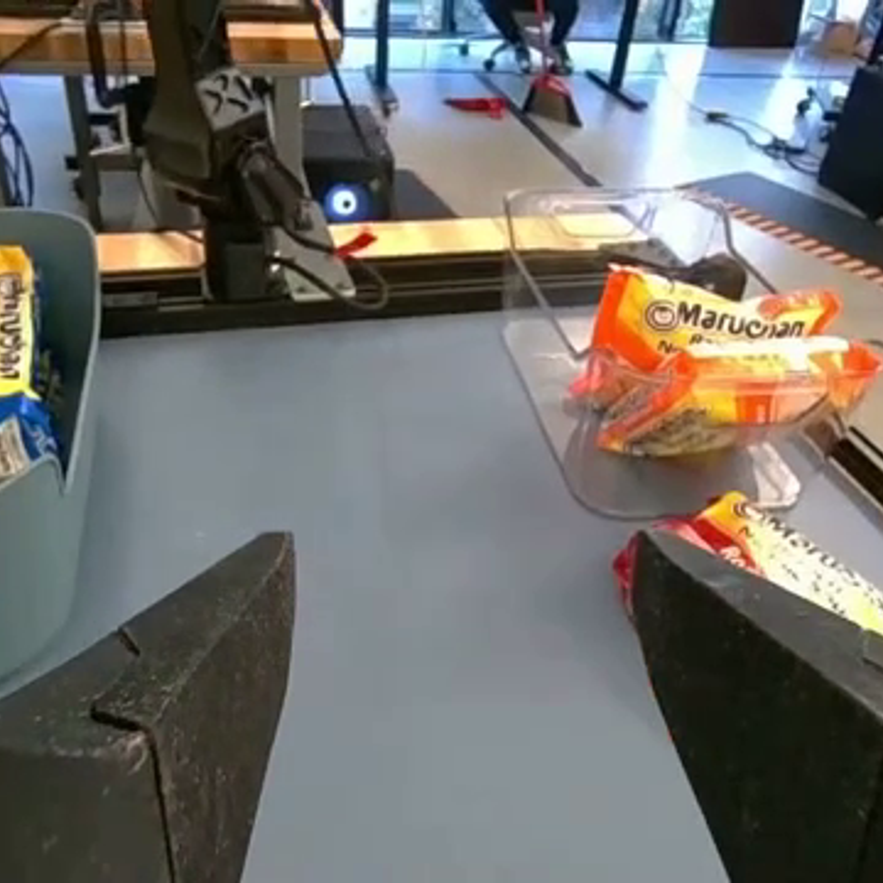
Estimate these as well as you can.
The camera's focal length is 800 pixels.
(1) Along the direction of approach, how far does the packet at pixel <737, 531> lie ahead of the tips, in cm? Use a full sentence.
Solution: The forward offset of the packet at pixel <737, 531> from the gripper's fingertips along the tool axis is 26.7 centimeters.
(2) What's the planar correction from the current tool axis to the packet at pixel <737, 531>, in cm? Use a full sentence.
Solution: Aligning the claw with the packet at pixel <737, 531> in the gripper's frame takes 15.7 centimeters right and 13.2 centimeters down.
